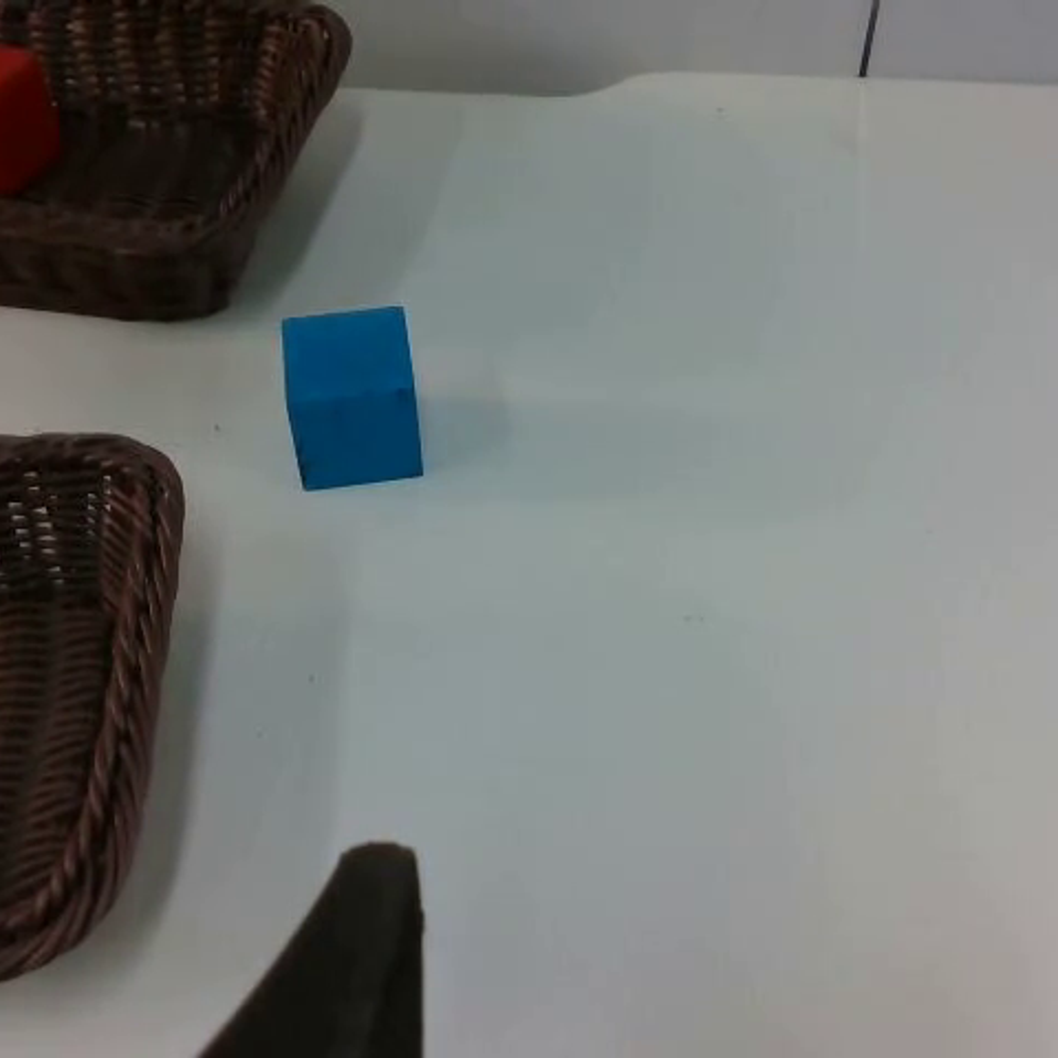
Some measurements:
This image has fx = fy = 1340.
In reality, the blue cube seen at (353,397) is 0.048 m wide.
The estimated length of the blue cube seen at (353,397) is 0.068 m.
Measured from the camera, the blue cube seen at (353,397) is 0.500 m away.
